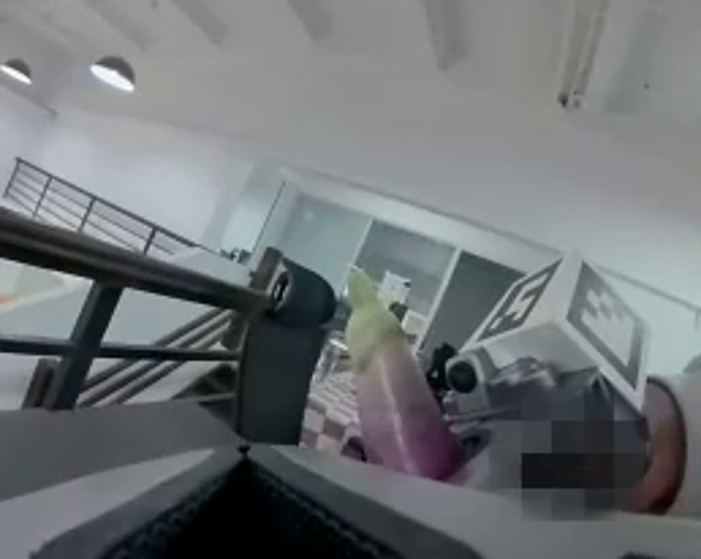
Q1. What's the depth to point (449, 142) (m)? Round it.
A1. It's roughly 3.65 m from the lens.

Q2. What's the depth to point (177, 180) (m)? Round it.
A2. It's roughly 4.69 m from the lens.

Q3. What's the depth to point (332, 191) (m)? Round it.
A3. It's roughly 5.43 m from the lens.

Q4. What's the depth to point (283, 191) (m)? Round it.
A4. It's roughly 5.77 m from the lens.

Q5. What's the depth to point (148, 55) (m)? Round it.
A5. It's roughly 5.12 m from the lens.

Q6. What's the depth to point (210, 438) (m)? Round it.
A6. It's roughly 0.77 m from the lens.

